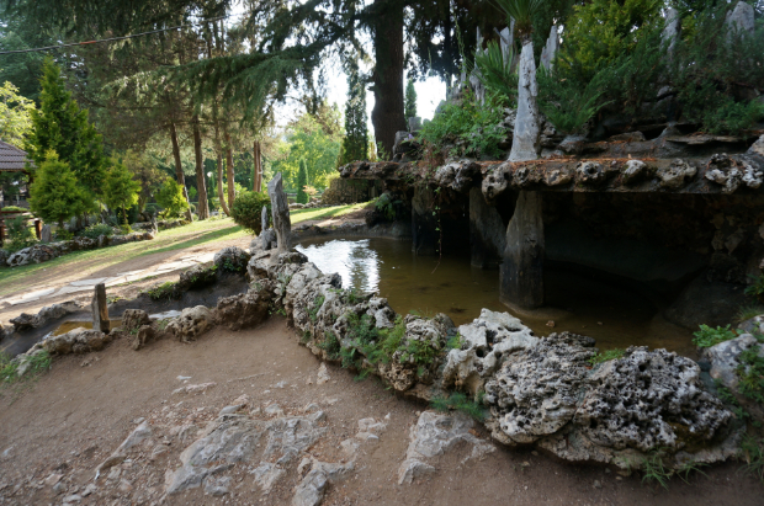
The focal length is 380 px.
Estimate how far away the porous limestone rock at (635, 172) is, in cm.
374.0
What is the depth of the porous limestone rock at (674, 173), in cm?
357.9
